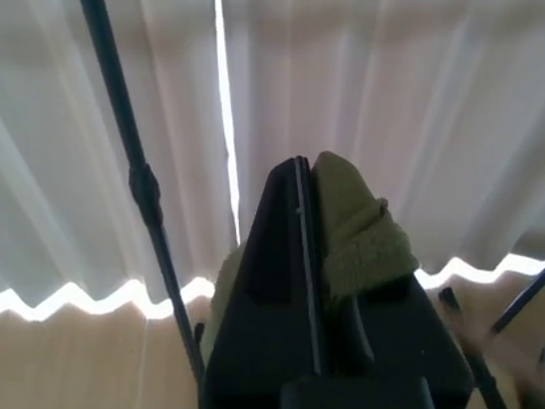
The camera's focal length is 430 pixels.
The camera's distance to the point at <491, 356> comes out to 118.4 cm.
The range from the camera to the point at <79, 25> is 62.8 cm.
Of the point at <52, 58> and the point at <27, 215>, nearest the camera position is the point at <52, 58>.
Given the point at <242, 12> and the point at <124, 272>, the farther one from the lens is the point at <124, 272>.
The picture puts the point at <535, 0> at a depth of 66.9 cm.
